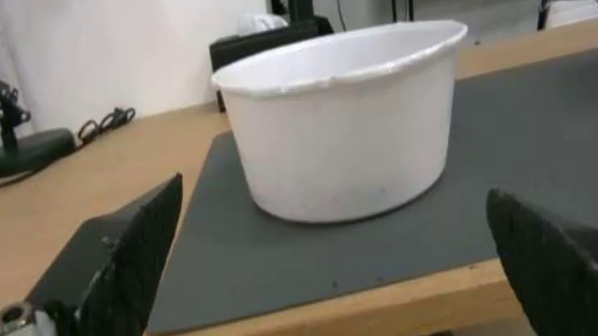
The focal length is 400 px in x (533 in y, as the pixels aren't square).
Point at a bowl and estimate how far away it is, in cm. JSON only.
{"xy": [343, 129], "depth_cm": 28.3}
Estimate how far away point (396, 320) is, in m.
0.249
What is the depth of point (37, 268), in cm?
36.0
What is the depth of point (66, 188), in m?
0.539
